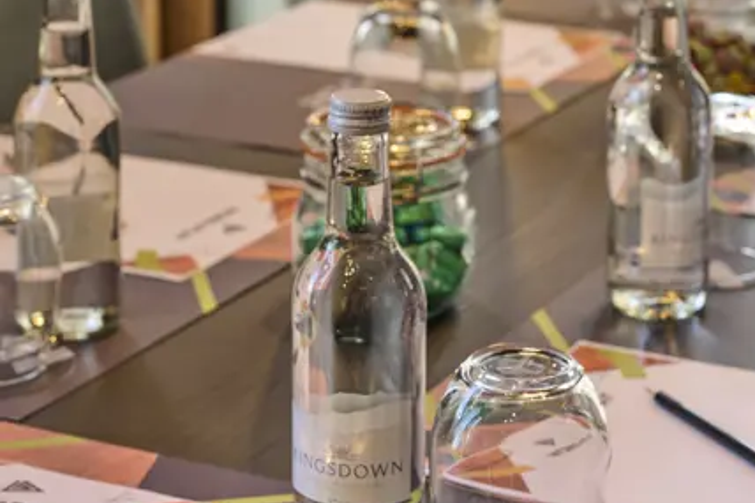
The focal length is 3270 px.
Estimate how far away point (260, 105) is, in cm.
231.4
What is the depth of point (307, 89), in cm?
235.9
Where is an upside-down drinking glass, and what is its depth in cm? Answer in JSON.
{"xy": [521, 493], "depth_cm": 156.8}
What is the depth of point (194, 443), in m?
1.685
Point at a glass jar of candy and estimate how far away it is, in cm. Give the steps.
Pixel: (413, 196)
Edges: (306, 122), (473, 247)
Span in the image = sqrt((473 - 306)^2 + (247 - 122)^2) = 209 px
True span: about 11.8 cm
Distance from the camera = focal length * true span / span in the image = 3270 * 11.8 / 209 = 184.6 cm
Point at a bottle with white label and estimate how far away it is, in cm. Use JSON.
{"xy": [358, 362], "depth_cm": 154.7}
